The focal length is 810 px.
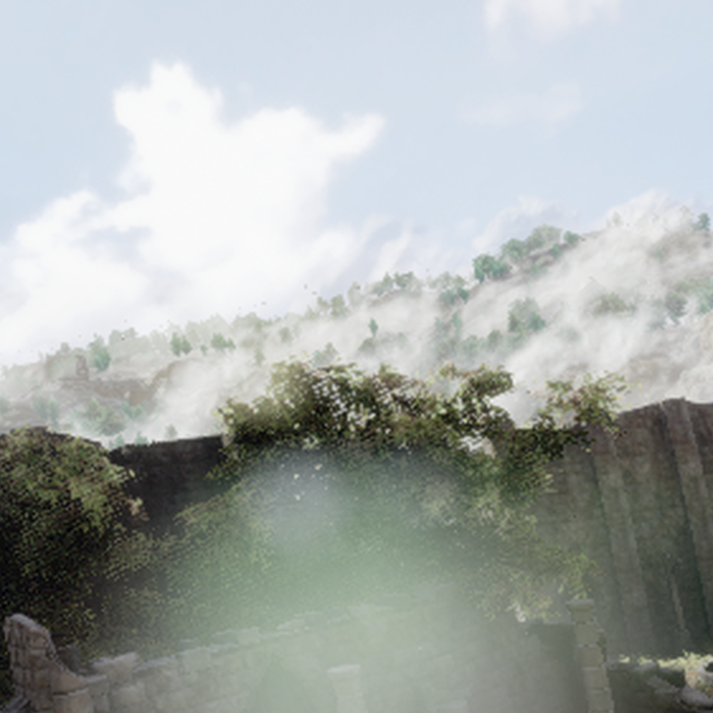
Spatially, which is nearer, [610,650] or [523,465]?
[523,465]

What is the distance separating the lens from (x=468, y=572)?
20774 mm

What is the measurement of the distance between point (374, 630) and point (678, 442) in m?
29.5

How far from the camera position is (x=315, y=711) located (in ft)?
55.0

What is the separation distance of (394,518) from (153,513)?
19960mm

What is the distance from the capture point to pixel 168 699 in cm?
1481

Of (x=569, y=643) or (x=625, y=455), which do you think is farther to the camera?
(x=625, y=455)

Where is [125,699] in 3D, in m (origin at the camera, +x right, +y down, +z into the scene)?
(-4.35, 6.50, 14.26)

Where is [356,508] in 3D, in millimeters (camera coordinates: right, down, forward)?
(-82, 4083, 20658)

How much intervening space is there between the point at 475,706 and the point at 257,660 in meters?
6.32

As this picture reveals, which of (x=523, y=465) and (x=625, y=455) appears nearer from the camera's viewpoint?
(x=523, y=465)

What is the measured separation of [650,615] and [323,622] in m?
29.3

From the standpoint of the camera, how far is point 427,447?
19.6 meters

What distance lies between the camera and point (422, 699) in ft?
59.7

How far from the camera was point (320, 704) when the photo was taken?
662 inches

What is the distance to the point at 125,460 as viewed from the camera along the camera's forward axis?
37643 millimetres

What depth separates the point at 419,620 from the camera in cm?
1914

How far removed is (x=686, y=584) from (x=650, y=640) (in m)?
3.51

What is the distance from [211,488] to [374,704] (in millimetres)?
23195

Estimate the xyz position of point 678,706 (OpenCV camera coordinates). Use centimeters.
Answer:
(776, 871, 1986)

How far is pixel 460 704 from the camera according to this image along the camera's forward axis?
60.1ft
